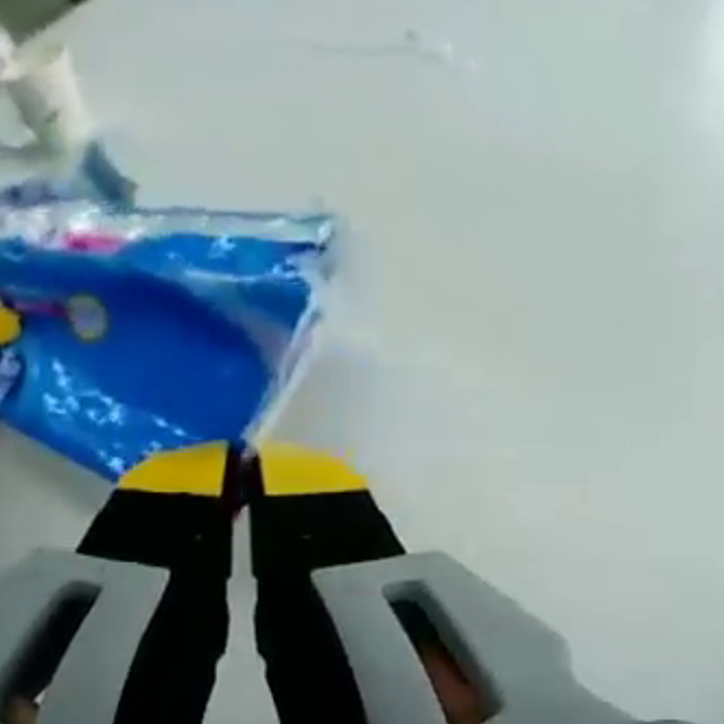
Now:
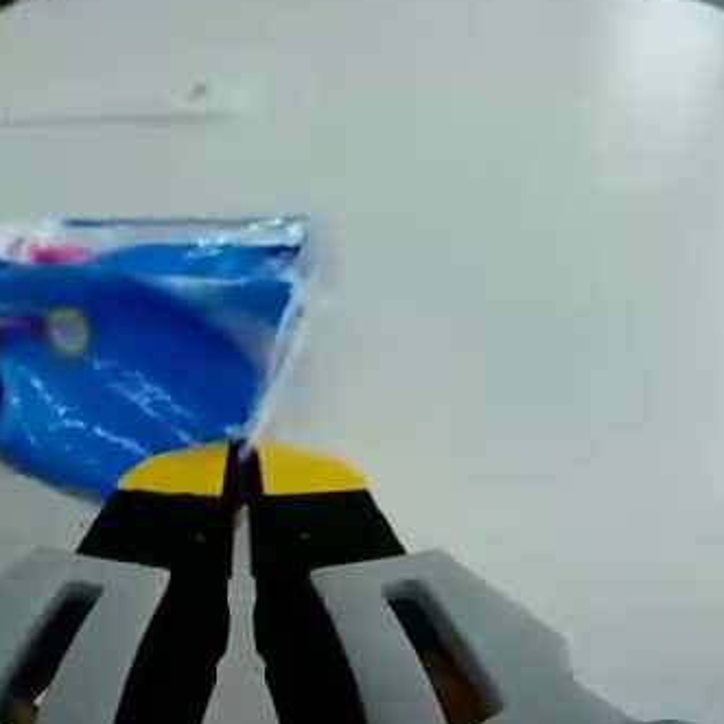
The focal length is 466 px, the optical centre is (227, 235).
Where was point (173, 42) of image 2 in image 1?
[373, 1]
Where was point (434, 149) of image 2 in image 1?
[589, 95]
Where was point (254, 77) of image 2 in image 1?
[455, 34]
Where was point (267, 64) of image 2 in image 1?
[461, 26]
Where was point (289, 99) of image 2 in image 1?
[487, 52]
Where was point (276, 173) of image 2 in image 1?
[495, 97]
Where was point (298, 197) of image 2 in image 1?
[514, 112]
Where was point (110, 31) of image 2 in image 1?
out of view
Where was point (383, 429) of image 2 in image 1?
[592, 232]
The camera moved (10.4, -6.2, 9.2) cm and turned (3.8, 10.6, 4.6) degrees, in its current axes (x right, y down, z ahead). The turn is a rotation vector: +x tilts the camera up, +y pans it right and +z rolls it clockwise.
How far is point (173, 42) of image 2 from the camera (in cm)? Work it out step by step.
Match in image 1: (373, 1)
Lens distortion: too large to triangulate
Estimated depth ≈ 40.5 cm
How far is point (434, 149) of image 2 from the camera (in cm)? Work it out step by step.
Match in image 1: (589, 95)
Lens distortion: too large to triangulate
Estimated depth ≈ 22.2 cm
